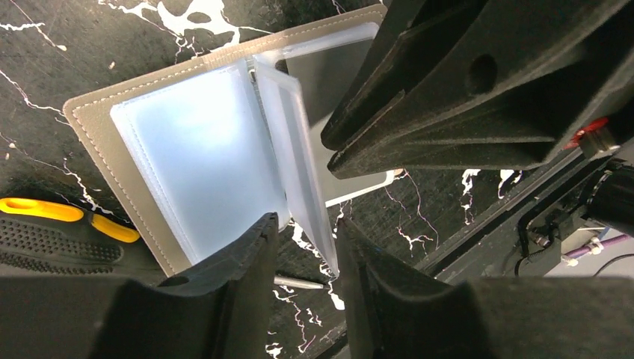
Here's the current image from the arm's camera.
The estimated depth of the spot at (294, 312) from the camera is 24.4 cm.
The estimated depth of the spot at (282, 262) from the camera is 21.9 cm.
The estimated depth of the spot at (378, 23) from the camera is 17.4 cm.
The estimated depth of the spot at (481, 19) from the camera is 7.0 cm.
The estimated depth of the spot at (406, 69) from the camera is 10.7 cm.
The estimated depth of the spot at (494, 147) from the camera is 12.1 cm.
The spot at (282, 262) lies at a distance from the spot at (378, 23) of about 15.8 cm.
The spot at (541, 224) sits 32.0 cm from the camera.
